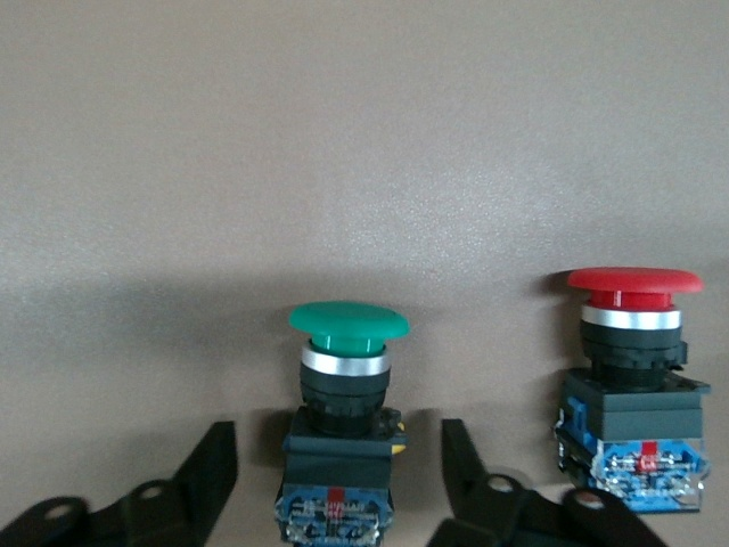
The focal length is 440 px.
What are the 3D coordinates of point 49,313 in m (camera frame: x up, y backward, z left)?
(-0.014, -0.157, 0.114)

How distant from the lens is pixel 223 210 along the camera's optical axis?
0.16 metres

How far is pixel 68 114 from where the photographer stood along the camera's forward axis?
155mm

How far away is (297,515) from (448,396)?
0.07m

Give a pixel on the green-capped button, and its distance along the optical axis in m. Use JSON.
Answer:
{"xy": [347, 325], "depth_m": 0.133}

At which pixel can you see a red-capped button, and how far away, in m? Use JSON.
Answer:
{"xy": [632, 342], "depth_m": 0.138}

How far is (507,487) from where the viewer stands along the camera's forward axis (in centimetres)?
10.8

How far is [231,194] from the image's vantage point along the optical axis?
0.16 metres

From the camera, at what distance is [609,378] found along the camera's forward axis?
14.3cm

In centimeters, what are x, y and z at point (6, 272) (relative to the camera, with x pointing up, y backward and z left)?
(0.1, -15.6, 12.9)

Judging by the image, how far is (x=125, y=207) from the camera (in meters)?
0.16

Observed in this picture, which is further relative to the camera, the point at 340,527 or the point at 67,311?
the point at 67,311

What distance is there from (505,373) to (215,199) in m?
0.12

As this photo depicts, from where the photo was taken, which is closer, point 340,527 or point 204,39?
point 340,527

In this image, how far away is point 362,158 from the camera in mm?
159

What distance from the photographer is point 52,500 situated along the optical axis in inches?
4.02

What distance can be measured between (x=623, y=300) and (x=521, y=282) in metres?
0.03
